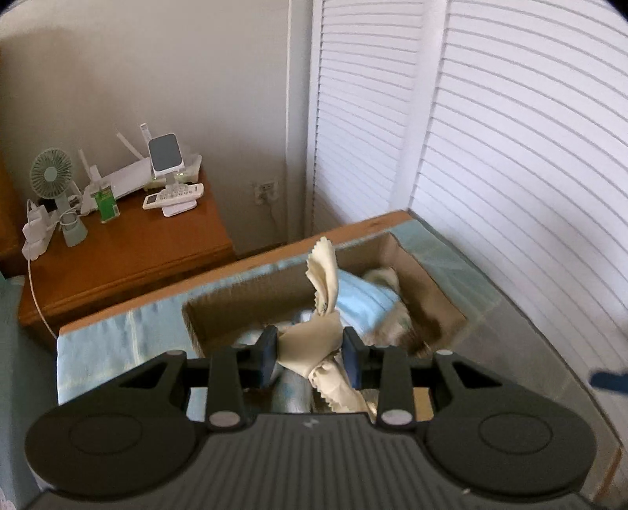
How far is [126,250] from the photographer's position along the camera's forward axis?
46.7 cm

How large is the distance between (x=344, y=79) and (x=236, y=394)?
70.4cm

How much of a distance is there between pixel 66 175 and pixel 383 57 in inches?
26.24

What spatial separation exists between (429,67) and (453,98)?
6.2cm

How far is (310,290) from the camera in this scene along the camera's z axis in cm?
30.6

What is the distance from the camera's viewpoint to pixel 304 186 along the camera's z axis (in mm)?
966

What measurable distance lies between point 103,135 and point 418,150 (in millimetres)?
738

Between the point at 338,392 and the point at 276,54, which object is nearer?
the point at 338,392

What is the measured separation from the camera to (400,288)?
1.051ft

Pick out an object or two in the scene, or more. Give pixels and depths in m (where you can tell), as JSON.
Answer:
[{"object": "wooden nightstand", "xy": [126, 251], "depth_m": 0.463}, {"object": "fan", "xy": [53, 175]}, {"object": "cream cloth", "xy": [324, 337], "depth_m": 0.143}, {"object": "cardboard box", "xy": [436, 298], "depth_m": 0.271}]

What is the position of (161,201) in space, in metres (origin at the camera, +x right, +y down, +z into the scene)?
(-0.305, -0.126, 0.535)

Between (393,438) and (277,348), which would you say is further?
(277,348)

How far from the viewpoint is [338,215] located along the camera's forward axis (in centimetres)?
83.6

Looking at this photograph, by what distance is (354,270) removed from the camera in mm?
323

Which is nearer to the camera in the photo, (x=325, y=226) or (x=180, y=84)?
(x=180, y=84)

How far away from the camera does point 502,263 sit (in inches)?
13.88

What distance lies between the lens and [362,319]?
24.5 cm

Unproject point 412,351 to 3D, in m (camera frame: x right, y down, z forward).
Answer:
(0.095, 0.083, 0.253)
